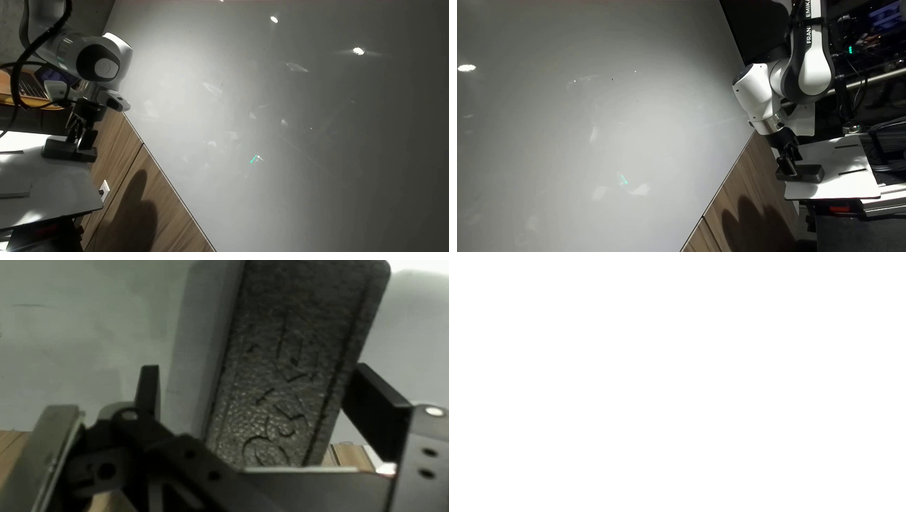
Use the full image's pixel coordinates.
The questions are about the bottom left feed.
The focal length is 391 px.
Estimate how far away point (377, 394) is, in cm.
13.6
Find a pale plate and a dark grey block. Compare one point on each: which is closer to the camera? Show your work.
Pale plate: at (57, 273), depth ≈ 18.6 cm
Dark grey block: at (298, 326), depth ≈ 14.8 cm
Compare the depths: 14.8 < 18.6
Closer: dark grey block
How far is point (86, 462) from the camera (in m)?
0.111
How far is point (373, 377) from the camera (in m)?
0.144
